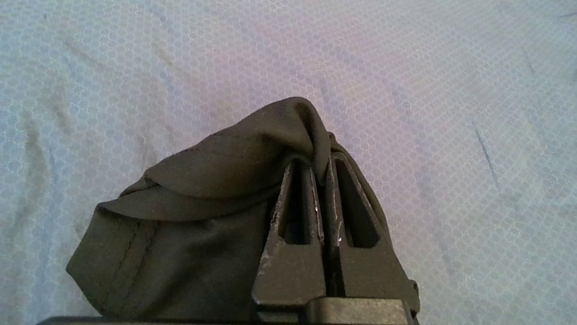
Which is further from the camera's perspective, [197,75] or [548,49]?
[548,49]

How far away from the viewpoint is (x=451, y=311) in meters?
0.202

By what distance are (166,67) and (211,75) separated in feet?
0.128

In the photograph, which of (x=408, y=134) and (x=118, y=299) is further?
(x=408, y=134)

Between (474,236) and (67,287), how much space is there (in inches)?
11.32

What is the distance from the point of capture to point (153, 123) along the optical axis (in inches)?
8.97

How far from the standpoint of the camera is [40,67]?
0.754 feet

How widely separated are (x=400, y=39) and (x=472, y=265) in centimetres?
24.1

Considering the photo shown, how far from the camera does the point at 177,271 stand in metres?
0.153

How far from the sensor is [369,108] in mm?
273

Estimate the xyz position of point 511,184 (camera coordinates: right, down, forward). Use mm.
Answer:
(203, 19, 263)

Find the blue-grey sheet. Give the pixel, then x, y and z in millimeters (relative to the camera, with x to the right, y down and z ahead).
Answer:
(451,90), at (169, -76, 301)

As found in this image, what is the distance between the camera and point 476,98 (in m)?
0.303

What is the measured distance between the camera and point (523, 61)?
0.343 m

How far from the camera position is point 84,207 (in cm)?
19.2

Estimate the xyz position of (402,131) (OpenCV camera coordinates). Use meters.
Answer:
(0.104, -0.029, 0.268)

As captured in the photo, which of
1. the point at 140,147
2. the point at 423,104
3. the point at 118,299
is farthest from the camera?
the point at 423,104

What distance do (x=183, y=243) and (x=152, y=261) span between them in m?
0.021
